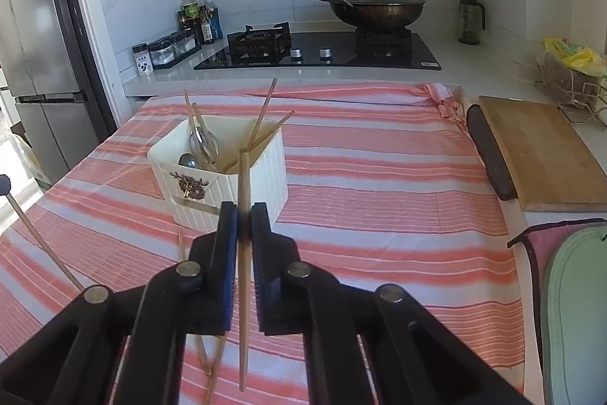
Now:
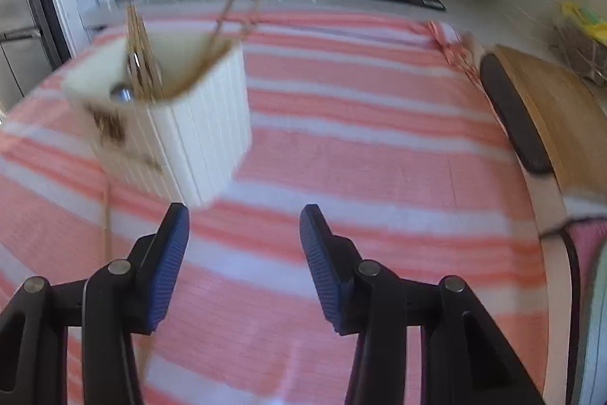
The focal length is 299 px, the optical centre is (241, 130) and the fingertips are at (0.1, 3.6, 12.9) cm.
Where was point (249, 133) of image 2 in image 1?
[286, 191]
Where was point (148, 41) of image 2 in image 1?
[203, 121]
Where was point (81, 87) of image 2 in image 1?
[161, 158]
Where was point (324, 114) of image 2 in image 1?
[341, 171]
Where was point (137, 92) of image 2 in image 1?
[200, 161]
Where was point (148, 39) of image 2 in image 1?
[202, 118]
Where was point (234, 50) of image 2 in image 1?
[275, 134]
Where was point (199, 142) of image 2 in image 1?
[255, 198]
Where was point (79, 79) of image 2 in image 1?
[159, 152]
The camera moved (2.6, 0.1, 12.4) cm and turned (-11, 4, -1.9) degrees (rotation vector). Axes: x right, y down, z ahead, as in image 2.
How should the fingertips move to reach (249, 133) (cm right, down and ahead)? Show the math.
Match in image 1: (286, 191)
Lens distortion: too large to triangulate
Depth ~ 33.3 cm
Right of the camera = (x - centre x) * depth / focal length = (249 - 241) * 33.3 / 299 = 0.9 cm
Down from the camera = (y - centre y) * depth / focal length = (133 - 130) * 33.3 / 299 = 0.3 cm
Offset = (right, down, depth) - fingertips = (0.9, 0.3, 33.3) - (0.1, 3.6, 12.9) = (0.8, -3.3, 20.4) cm
Between the fingers? no
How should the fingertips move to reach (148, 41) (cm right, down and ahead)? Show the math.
Match in image 1: (203, 121)
Lens distortion: too large to triangulate
Depth ~ 32.8 cm
Right of the camera ~ -10.9 cm
Down from the camera ~ -10.4 cm
Offset = (right, down, depth) - fingertips = (-10.9, -10.4, 32.8) - (0.1, 3.6, 12.9) = (-11.0, -14.0, 19.9) cm
Between the fingers? no
